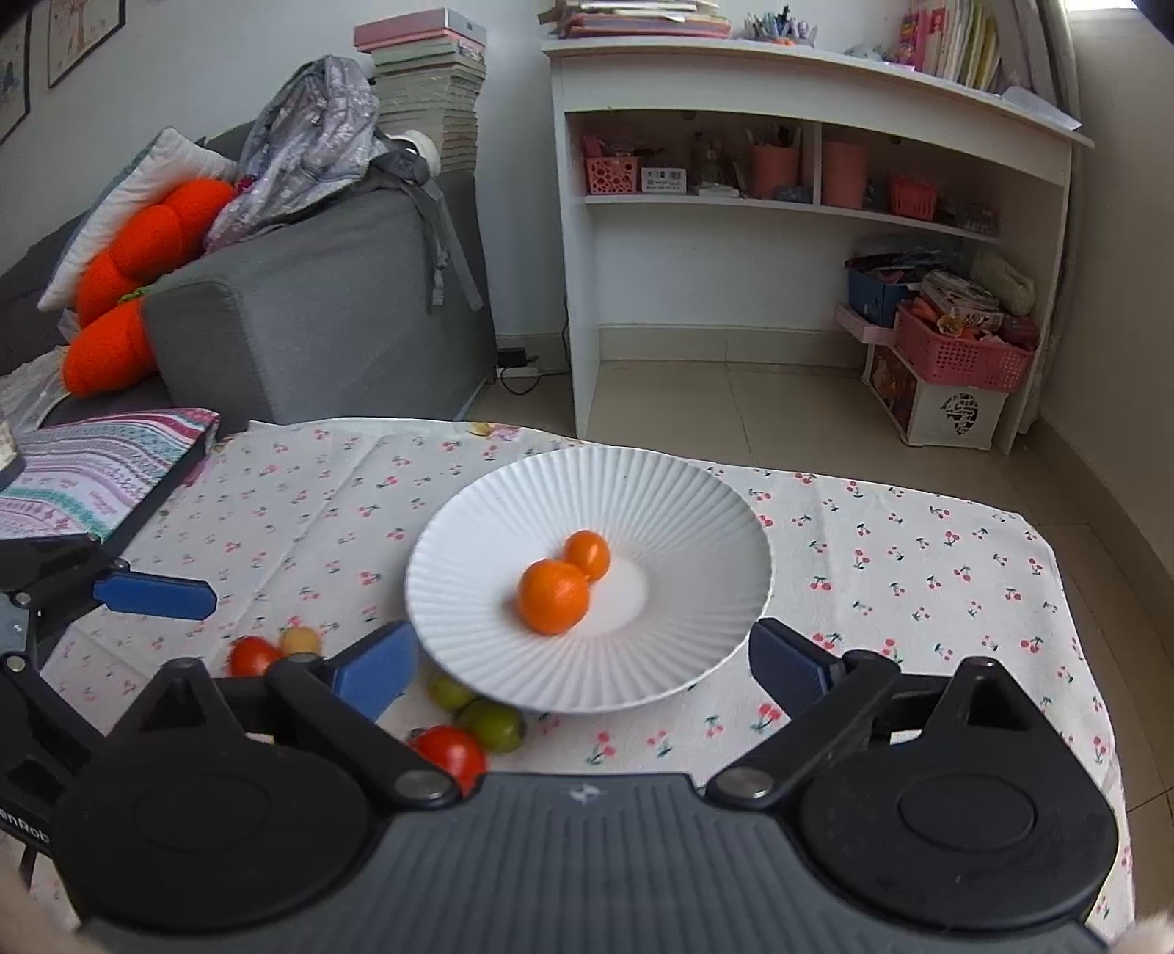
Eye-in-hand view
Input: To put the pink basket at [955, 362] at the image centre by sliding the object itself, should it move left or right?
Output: left
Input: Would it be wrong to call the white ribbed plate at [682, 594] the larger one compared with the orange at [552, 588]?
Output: no
